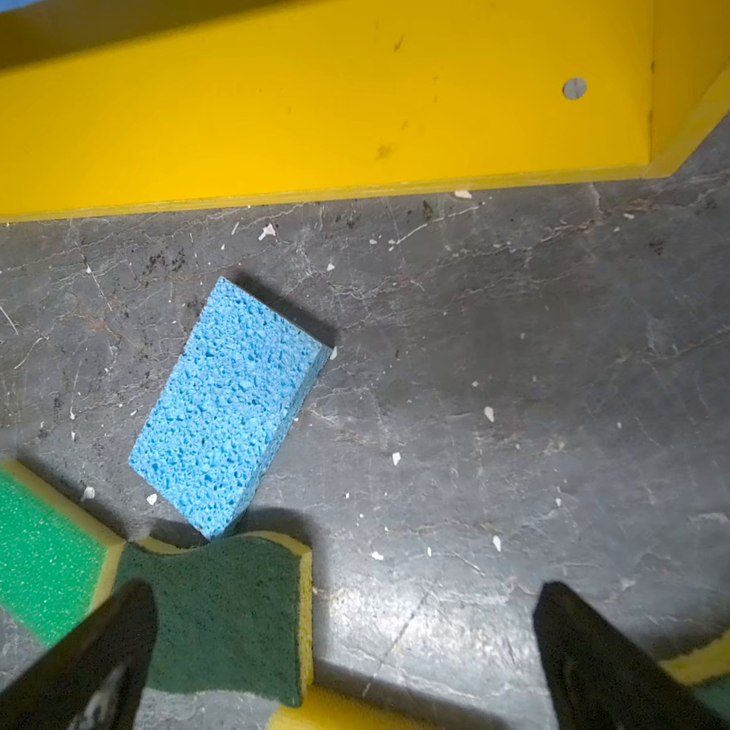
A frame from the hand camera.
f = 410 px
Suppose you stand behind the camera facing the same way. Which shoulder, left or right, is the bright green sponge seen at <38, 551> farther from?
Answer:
right
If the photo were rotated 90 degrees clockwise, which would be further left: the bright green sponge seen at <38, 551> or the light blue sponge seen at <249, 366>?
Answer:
the bright green sponge
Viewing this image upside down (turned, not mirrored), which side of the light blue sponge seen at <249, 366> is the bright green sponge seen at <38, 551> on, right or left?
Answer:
right
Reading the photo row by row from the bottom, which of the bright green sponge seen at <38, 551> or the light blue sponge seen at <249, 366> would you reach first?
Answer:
the bright green sponge
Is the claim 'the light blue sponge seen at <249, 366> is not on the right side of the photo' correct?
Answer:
yes
